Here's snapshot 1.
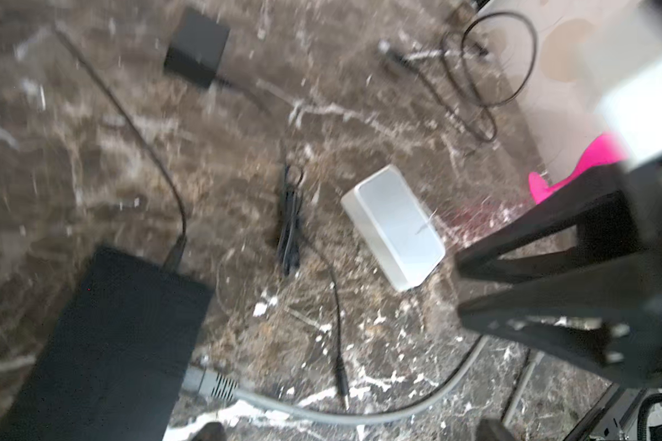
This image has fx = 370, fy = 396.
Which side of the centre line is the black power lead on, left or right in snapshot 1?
left
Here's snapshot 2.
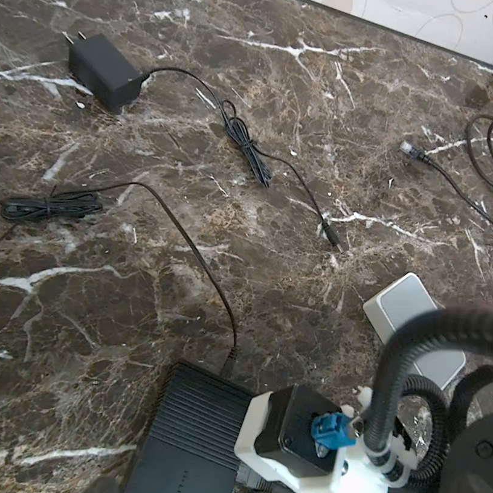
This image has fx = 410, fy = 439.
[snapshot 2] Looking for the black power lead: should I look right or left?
right
